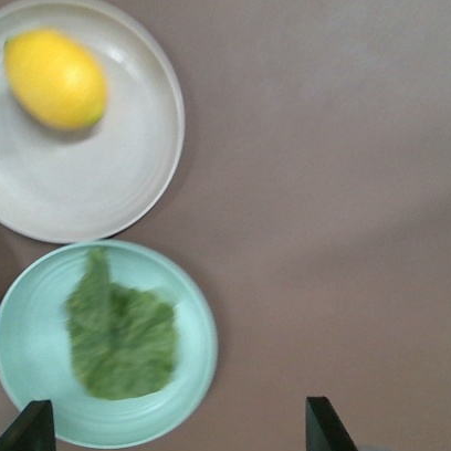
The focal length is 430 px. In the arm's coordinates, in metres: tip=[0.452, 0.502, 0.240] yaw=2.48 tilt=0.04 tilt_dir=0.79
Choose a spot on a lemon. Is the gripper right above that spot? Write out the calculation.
Lemon: at (54, 74)
Where the gripper would land: (197, 272)
Offset right in the image ≈ -0.102 m
Offset up in the image ≈ 0.165 m
Image right, in the arm's axes = (cos(yaw), sin(yaw)) = (cos(2.48), sin(2.48)) = (-0.789, 0.614)
Image up, in the arm's axes = (-sin(yaw), cos(yaw)) = (-0.614, -0.789)
Move = offset right × image right + offset up × image up = -0.102 × (-0.789, 0.614) + 0.165 × (-0.614, -0.789) = (-0.021, -0.193) m
Target = tip + move = (0.452, 0.502) + (-0.021, -0.193) = (0.431, 0.309) m
Length of the move = √((-0.021)² + (-0.193)²) = 0.194 m
Lined up (within 0.02 m)? 0.194 ≥ 0.02, so no
